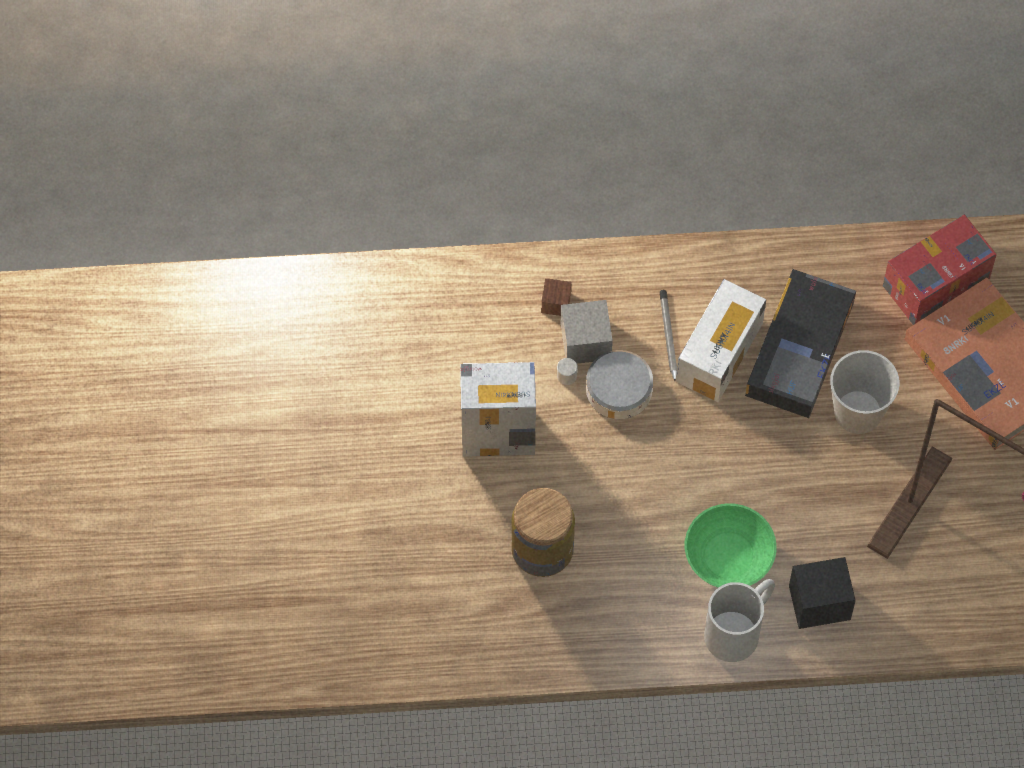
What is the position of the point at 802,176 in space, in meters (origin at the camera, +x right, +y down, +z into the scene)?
(0.413, -0.295, 5.163)

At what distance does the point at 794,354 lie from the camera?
462.2cm

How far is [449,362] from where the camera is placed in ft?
15.287

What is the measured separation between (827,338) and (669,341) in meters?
0.203

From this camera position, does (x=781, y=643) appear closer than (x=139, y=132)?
Yes

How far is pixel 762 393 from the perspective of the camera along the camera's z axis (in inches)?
181.62

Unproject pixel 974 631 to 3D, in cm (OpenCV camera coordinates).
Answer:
(57.5, 30.8, 451.1)

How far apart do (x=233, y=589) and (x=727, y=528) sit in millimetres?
623

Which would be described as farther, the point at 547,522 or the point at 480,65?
the point at 480,65

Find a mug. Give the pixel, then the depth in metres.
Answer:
(736, 619), 4.513 metres

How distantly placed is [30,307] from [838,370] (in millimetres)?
1044

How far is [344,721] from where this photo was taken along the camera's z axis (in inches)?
204.28

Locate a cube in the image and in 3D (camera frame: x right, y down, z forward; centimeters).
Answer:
[586,330], at (9.5, -6.8, 461.4)

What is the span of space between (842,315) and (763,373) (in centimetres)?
13.2

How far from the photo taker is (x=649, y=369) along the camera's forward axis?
15.157 ft

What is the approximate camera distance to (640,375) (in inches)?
181.65

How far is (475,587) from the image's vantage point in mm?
4534

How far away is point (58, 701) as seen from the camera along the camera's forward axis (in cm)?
447.2
